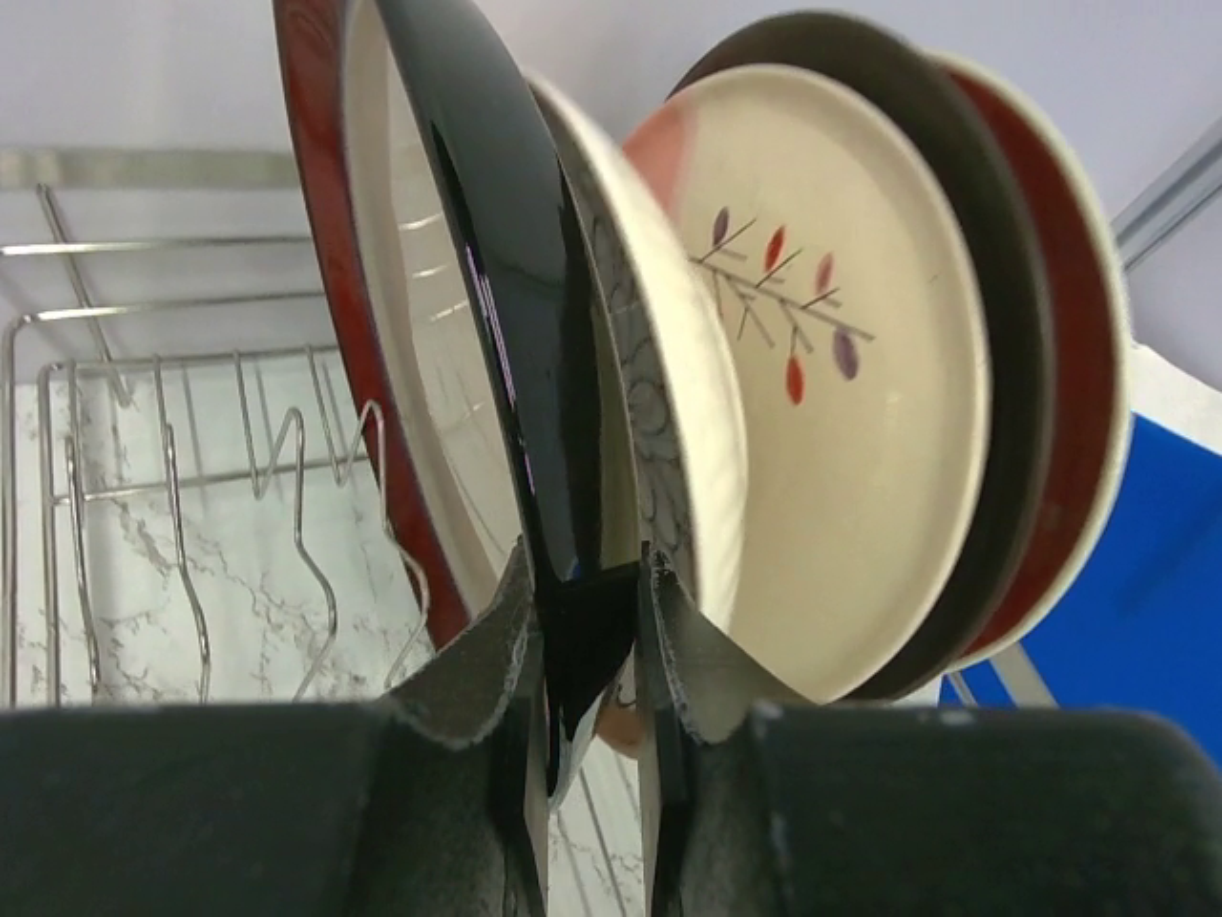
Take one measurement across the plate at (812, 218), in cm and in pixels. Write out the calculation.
Actual span ≈ 17.7 cm
Edges: (776, 66), (878, 669)
Span in pixels = √((878 - 776)² + (669 - 66)²) = 612 px
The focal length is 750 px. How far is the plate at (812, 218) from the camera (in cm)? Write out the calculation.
Depth = focal length × actual span / span in pixels = 750 × 17.7 / 612 = 21.7 cm
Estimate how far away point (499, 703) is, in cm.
7.6
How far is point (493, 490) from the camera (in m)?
0.240
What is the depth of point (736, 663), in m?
0.088
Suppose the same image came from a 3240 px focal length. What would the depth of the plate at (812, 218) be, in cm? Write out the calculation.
Depth = focal length × actual span / span in pixels = 3240 × 17.7 / 612 = 93.7 cm
